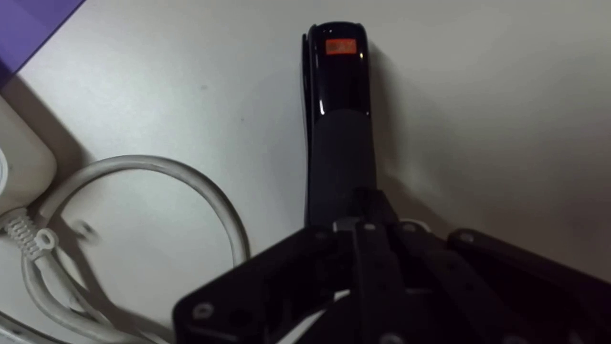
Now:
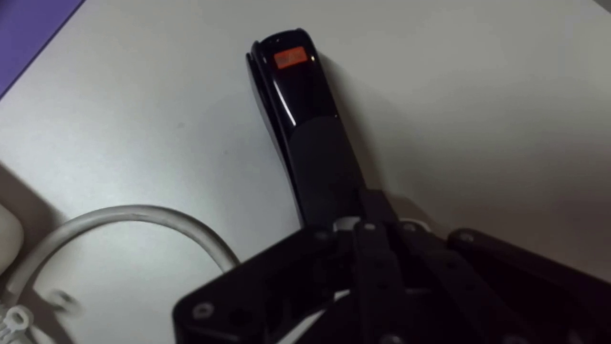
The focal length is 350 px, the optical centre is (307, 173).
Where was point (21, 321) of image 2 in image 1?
[48, 242]
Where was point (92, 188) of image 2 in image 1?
[119, 135]
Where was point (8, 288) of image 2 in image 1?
[40, 212]
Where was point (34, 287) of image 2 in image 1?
[62, 215]
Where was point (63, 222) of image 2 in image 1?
[90, 162]
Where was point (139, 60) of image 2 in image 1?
[172, 19]
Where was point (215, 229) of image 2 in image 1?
[224, 189]
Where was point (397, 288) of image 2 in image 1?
on the gripper
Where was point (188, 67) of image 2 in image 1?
[217, 32]
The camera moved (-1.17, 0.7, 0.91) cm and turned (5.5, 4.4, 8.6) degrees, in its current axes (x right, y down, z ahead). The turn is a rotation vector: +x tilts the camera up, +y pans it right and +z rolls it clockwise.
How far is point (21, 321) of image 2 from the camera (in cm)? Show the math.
Same point in image 1: (48, 242)
Lens distortion: small
Corrected for the turn = (48, 242) rotated by (-5.5, -4.4, -8.6) degrees = (12, 327)
Parallax in x = 12 - 21 = -9 px, too small to triangulate
Depth ~ 17.2 cm
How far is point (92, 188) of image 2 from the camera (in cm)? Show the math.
Same point in image 1: (119, 135)
Lens distortion: small
Corrected for the turn = (119, 135) rotated by (-5.5, -4.4, -8.6) degrees = (82, 199)
Parallax in y = 199 - 188 = 11 px
Pixels from centre = 199 - 173 = 26 px
Depth = (focal length * move down - pixels from centre * move ahead) / parallax = (350 * 0.7 - 26 * 0.91) / 11 = (245 - 23.66) / 11 = 221.34 / 11 = 20.1 cm
